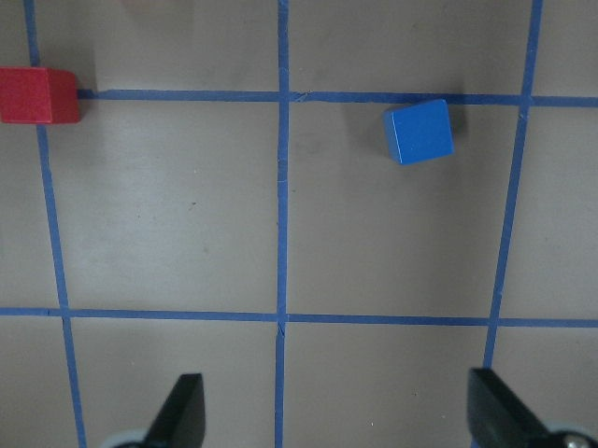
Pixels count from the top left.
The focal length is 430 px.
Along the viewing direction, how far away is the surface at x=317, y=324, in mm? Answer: 491 mm
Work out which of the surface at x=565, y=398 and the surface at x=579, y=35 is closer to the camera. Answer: the surface at x=579, y=35
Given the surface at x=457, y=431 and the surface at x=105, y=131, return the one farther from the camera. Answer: the surface at x=457, y=431
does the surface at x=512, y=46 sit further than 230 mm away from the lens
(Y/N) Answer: Y
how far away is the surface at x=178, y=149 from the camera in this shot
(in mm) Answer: 443 mm
